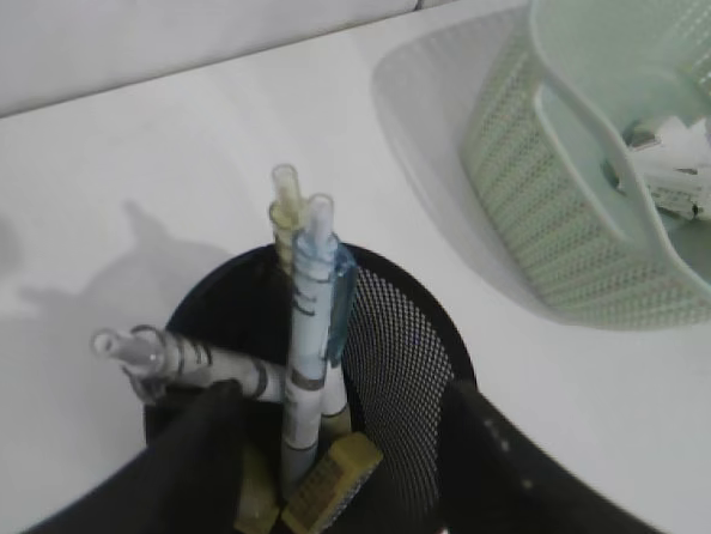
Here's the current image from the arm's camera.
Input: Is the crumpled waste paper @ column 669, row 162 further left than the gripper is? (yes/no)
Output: No.
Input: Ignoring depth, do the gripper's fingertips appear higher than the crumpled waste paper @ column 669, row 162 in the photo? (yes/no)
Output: No.
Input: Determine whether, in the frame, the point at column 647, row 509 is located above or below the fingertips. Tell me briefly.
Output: The point at column 647, row 509 appears below the fingertips in the frame.
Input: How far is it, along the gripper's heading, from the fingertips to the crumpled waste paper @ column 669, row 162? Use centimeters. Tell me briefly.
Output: Something like 20.7 cm.
